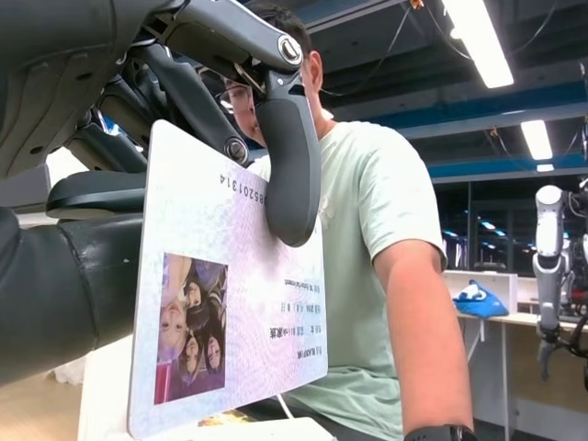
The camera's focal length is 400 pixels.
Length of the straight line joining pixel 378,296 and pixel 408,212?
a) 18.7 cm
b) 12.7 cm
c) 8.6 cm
a
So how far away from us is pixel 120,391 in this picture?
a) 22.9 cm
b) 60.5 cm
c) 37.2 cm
c
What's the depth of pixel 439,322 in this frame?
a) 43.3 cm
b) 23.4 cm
a
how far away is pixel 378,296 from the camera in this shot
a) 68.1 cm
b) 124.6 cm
a
